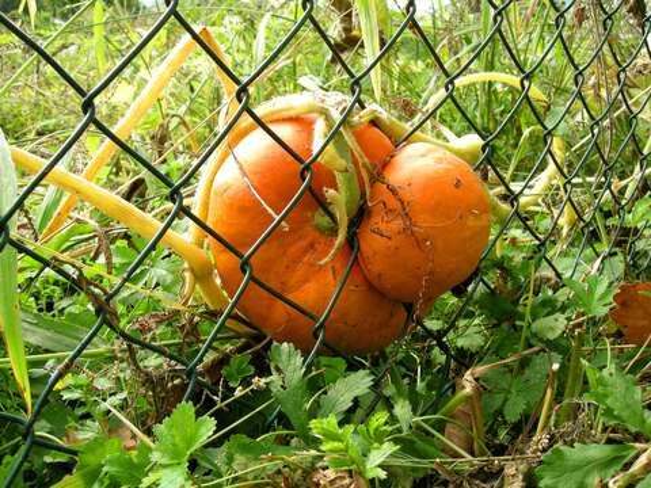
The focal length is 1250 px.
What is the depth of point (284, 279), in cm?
66.4
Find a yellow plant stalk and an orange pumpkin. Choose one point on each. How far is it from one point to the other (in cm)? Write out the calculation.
Yellow plant stalk: pixel (130, 221), depth ≈ 61.9 cm
Orange pumpkin: pixel (294, 244), depth ≈ 66.6 cm
Gap in the image plane ≈ 8.1 cm
Depth gap = 66.6 - 61.9 = 4.7 cm
Distance = √(gap in the image plane² + depth gap²) = √(8.1² + 4.7²) = 9.4 cm
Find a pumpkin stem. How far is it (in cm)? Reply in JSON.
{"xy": [403, 129], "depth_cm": 70.5}
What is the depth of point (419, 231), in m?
0.66
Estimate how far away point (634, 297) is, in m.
0.74
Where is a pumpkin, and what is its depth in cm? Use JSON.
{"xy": [392, 235], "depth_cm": 65.8}
